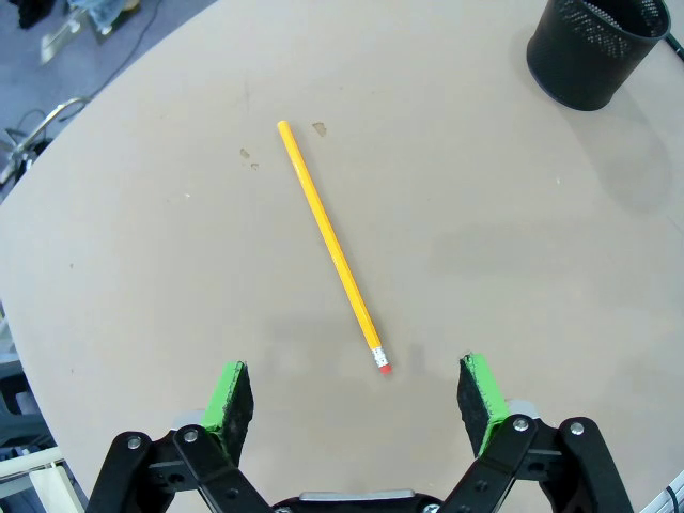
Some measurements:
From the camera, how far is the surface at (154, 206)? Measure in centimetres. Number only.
27.4
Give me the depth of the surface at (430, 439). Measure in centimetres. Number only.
22.7
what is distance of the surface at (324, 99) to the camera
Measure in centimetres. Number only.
26.3
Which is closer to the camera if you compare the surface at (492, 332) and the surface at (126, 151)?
surface at (492, 332)
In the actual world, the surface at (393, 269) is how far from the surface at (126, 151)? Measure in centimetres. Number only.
24.0
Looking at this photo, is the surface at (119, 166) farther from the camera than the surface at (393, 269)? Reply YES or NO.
YES
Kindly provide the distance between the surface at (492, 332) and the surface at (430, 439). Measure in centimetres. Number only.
7.9
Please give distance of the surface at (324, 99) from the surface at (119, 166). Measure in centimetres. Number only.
18.1
